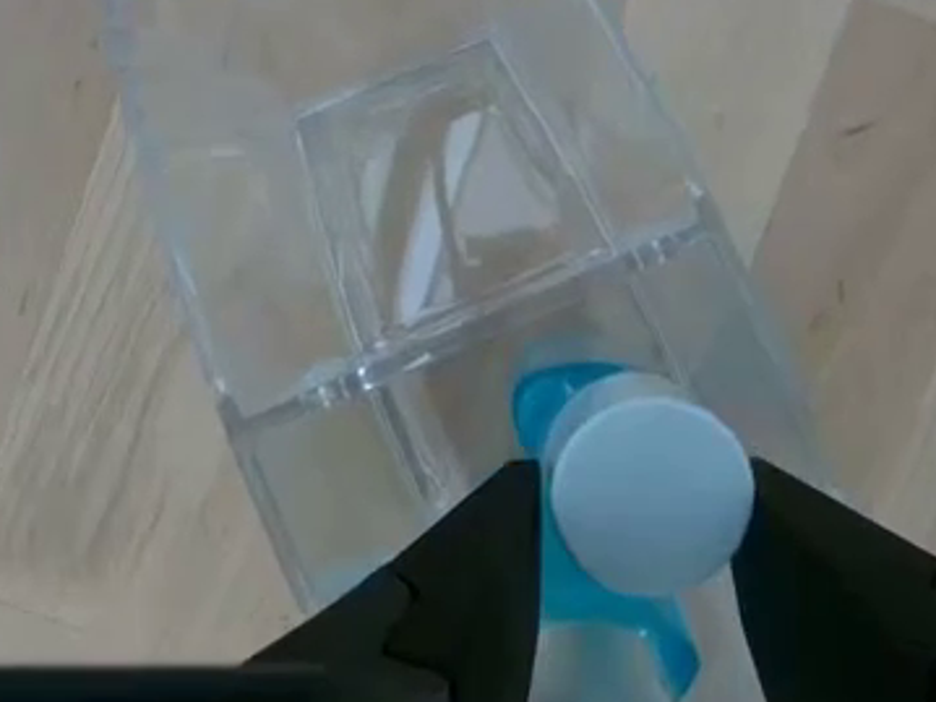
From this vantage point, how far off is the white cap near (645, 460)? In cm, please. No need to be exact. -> 9 cm
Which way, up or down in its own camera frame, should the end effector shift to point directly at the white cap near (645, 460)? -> up
